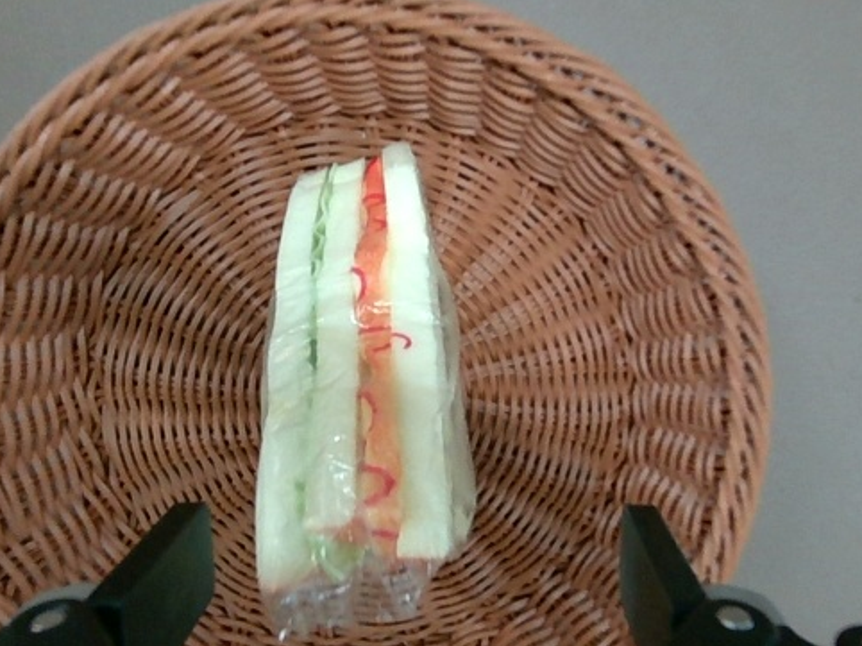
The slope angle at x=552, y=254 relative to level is 4°.
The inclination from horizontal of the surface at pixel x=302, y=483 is 27°.
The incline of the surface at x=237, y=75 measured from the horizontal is 62°.
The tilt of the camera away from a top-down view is 7°.
